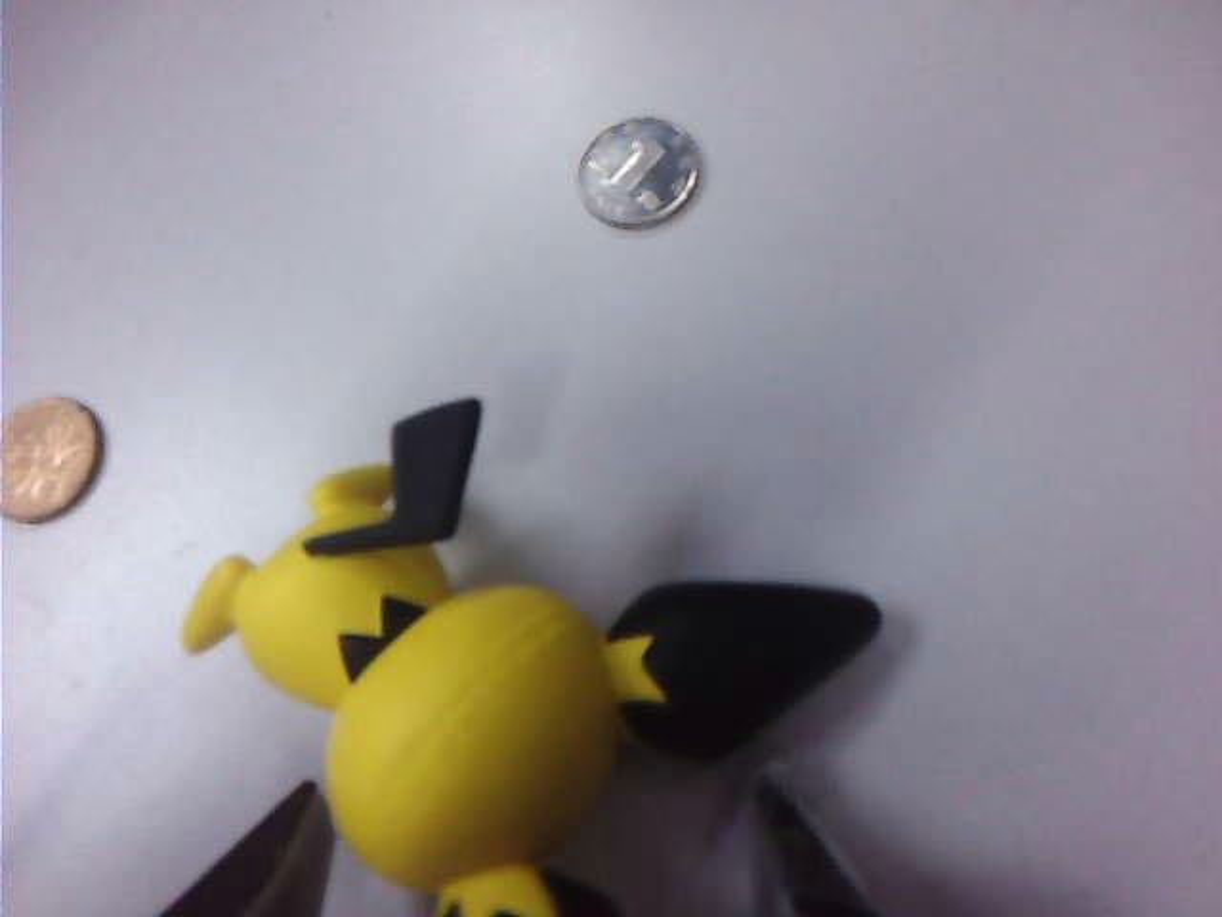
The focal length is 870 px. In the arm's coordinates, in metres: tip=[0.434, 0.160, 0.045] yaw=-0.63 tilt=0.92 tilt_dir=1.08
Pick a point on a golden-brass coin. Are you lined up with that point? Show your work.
Golden-brass coin: at (42, 459)
Going straight down, the gripper lands at: (540, 793)
Gap right in the image ≈ -0.088 m
Gap up in the image ≈ 0.047 m
Image right, in the arm's axes = (cos(yaw), sin(yaw)) = (cos(-0.63), sin(-0.63)) = (0.808, -0.589)
Image up, in the arm's axes = (-sin(yaw), cos(yaw)) = (0.589, 0.808)
Move = gap right · image right + gap up · image up = -0.088 · (0.808, -0.589) + 0.047 · (0.589, 0.808) = (-0.043, 0.090) m
New position = tip + move = (0.434, 0.160) + (-0.043, 0.090) = (0.391, 0.250) m
Distance to move = √((-0.043)² + 0.090²) = 0.100 m
Lined up (within 0.02 m)? 0.100 ≥ 0.02, so no
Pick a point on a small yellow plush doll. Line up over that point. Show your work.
Small yellow plush doll: at (459, 717)
Going straight down, the gripper lands at: (540, 793)
Gap right in the image ≈ -0.004 m
Gap up in the image ≈ 0.007 m
Image right, in the arm's axes = (cos(yaw), sin(yaw)) = (cos(-0.63), sin(-0.63)) = (0.808, -0.589)
Image up, in the arm's axes = (-sin(yaw), cos(yaw)) = (0.589, 0.808)
Move = gap right · image right + gap up · image up = -0.004 · (0.808, -0.589) + 0.007 · (0.589, 0.808) = (0.001, 0.008) m
New position = tip + move = (0.434, 0.160) + (0.001, 0.008) = (0.435, 0.168) m
Distance to move = √(0.001² + 0.008²) = 0.008 m
Lined up before moving (within 0.02 m)? 0.008 < 0.02, so yes
